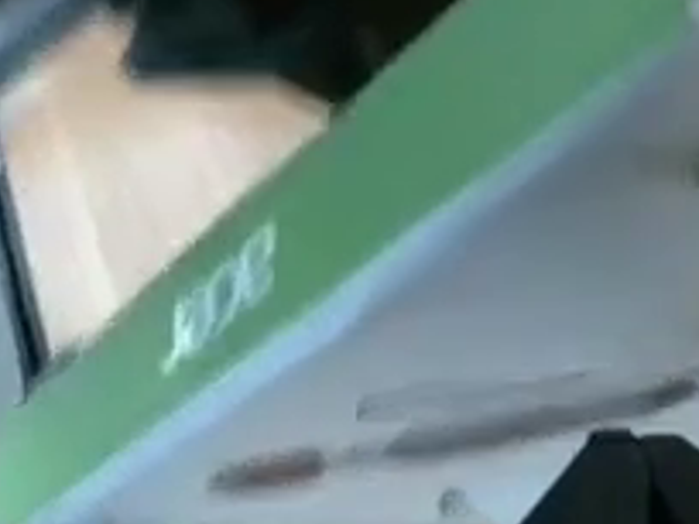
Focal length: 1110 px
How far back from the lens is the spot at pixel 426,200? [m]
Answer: approximately 0.087 m
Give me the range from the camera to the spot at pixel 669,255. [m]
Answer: approximately 0.095 m
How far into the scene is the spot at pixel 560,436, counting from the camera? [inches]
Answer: approximately 5.2 in
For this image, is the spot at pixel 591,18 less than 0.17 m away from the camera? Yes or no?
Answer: yes
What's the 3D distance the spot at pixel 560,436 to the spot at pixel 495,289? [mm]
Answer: approximately 43 mm
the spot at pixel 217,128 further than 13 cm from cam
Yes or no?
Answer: yes
